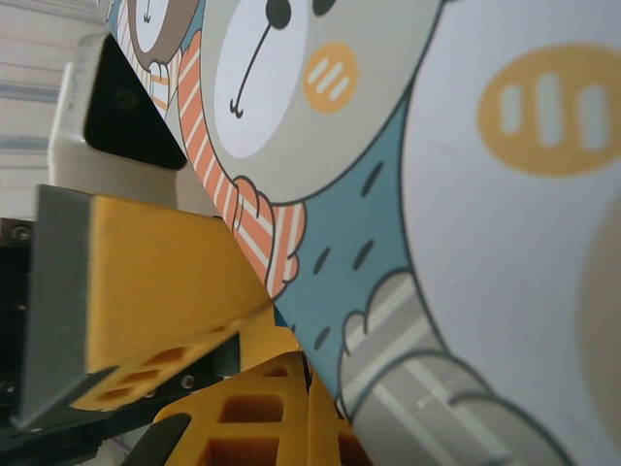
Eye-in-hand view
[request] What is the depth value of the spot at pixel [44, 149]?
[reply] 55.3cm
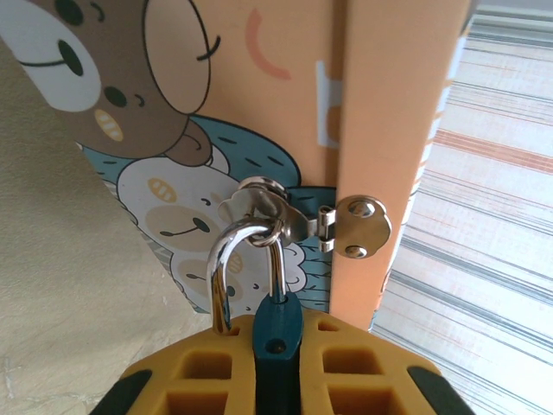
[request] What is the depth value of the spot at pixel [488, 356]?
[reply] 60.2cm
